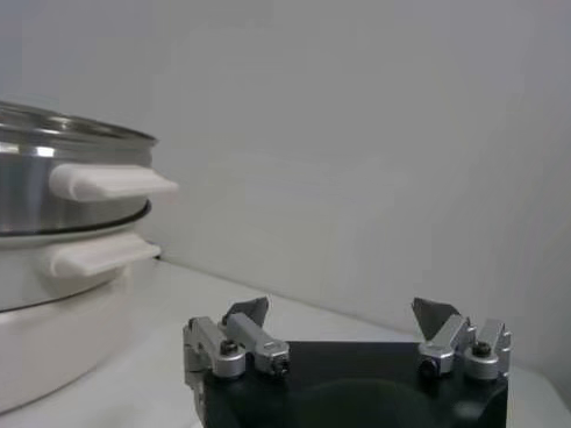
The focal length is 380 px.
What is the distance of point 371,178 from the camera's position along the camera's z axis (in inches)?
21.73

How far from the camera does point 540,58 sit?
1.509 feet

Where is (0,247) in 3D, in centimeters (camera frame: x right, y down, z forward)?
(-19.1, 2.2, 27.5)

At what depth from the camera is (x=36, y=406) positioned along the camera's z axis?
1.086 feet

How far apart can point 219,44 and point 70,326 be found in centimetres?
45.2

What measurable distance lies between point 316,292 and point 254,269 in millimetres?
111

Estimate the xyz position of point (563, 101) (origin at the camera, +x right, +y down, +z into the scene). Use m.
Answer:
(0.361, -0.146, 0.458)

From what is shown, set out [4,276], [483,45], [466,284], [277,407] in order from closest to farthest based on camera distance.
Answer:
[277,407]
[4,276]
[483,45]
[466,284]

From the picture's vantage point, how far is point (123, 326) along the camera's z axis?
414 mm

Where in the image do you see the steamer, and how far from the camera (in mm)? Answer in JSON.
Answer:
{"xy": [19, 175], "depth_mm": 267}

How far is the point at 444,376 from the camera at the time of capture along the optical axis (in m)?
0.14

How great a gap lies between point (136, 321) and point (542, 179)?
556 millimetres

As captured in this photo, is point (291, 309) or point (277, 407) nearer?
point (277, 407)

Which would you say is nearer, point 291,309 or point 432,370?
point 432,370

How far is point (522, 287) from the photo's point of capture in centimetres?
50.7

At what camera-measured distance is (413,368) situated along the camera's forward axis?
0.15 meters

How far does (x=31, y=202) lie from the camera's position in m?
0.28

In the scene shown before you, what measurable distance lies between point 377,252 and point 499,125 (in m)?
0.25
